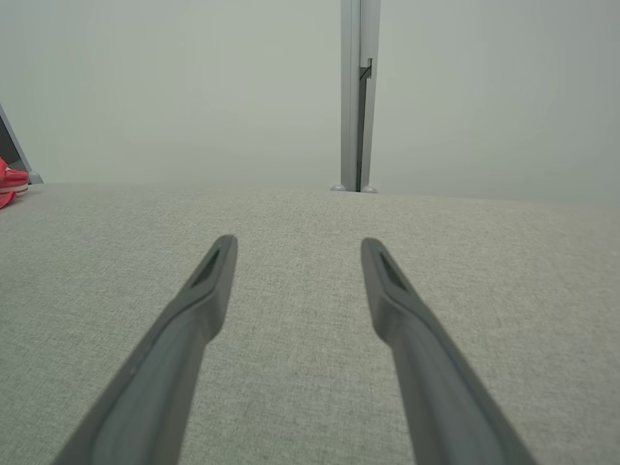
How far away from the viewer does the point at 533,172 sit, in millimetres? 614 millimetres
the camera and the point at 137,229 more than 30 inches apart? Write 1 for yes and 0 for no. 0
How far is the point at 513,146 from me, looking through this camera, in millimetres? 600 millimetres
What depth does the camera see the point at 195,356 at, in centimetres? 7.2 centimetres
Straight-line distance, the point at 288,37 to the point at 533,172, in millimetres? 545 millimetres
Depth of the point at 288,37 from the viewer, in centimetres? 59.4 centimetres
